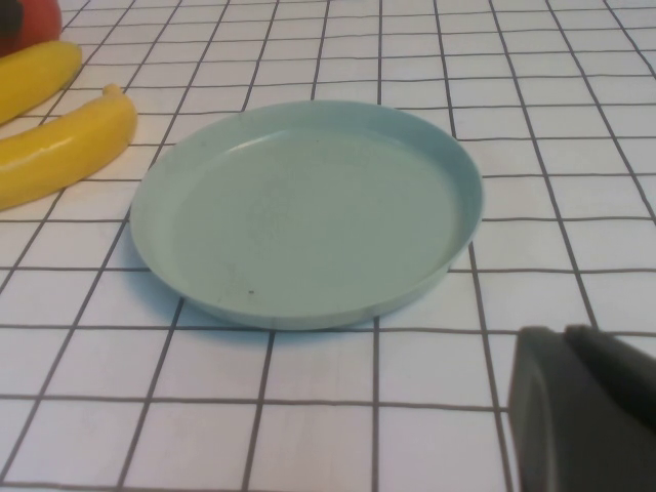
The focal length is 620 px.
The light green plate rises 2.0 cm from the table.
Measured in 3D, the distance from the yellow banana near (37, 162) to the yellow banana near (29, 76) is 13.2 cm.
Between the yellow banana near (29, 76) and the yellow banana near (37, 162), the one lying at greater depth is the yellow banana near (29, 76).
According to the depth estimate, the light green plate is 36.8 cm from the camera.
